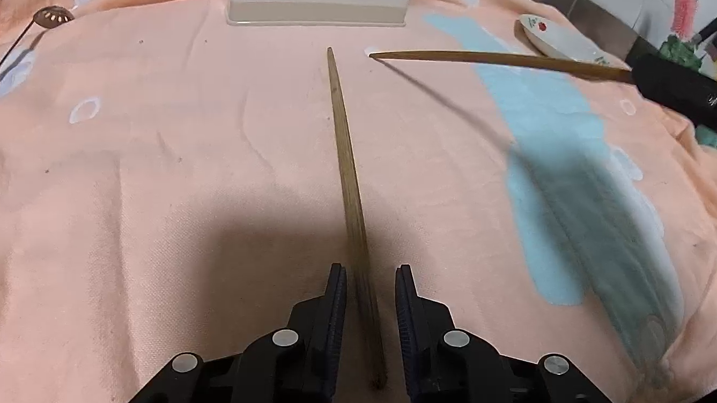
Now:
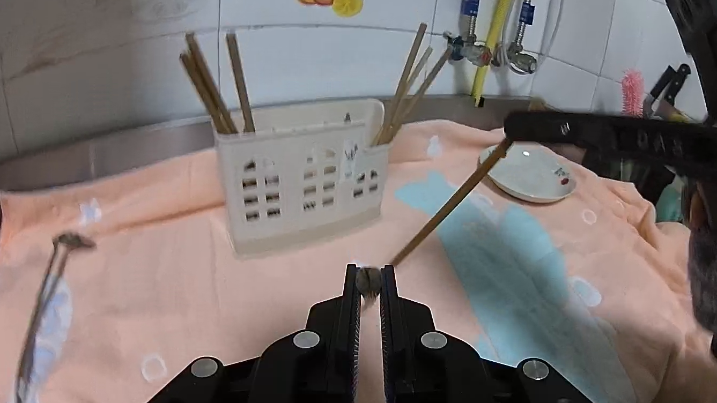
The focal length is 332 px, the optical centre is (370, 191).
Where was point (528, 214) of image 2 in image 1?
[566, 77]
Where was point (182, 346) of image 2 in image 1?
[128, 89]
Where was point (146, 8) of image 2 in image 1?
out of view
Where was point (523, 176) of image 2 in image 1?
[561, 51]
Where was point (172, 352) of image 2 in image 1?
[114, 95]
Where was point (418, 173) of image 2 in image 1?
[450, 12]
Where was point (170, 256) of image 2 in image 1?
[154, 22]
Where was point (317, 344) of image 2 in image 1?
on the gripper
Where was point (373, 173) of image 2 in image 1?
out of view
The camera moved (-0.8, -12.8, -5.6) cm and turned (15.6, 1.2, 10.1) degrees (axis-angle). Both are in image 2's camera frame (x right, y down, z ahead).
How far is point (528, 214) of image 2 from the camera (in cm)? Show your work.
Same point in image 1: (566, 77)
Lens distortion: too large to triangulate
Estimated depth ~ 47.6 cm
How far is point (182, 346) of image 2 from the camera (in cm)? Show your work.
Same point in image 1: (128, 89)
Lens distortion: too large to triangulate
Estimated depth ~ 23.3 cm
